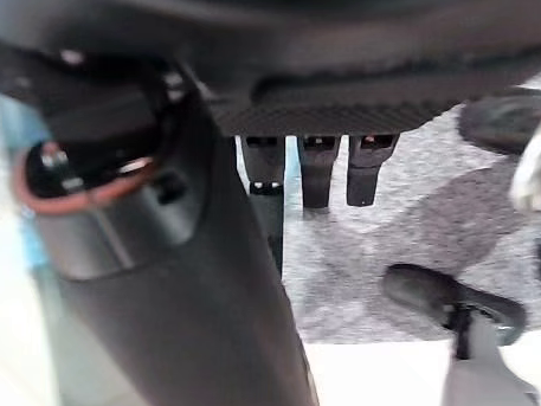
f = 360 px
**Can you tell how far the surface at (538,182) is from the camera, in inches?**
7.8 inches.

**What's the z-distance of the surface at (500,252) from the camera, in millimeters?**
475 millimeters.

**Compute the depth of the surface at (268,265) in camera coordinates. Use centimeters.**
7.5 centimeters.

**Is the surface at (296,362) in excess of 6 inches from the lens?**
No.

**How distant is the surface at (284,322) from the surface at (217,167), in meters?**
0.039 meters.

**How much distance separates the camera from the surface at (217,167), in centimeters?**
6.3 centimeters.

